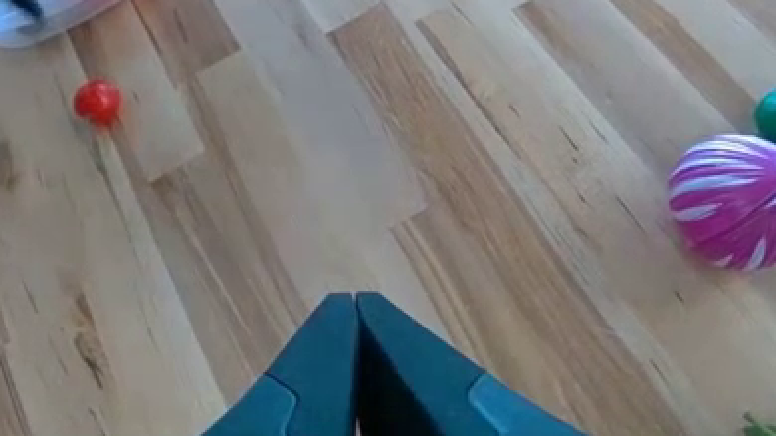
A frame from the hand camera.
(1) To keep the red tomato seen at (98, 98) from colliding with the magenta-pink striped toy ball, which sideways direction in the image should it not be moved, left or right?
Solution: right
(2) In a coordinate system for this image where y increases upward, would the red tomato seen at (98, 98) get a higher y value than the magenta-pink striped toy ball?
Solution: yes
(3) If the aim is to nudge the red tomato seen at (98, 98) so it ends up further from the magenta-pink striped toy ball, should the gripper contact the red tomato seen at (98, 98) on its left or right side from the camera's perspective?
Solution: right
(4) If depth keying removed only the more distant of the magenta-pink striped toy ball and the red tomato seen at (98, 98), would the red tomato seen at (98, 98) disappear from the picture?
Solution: yes
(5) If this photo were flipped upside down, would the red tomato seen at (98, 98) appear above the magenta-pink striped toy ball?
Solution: no
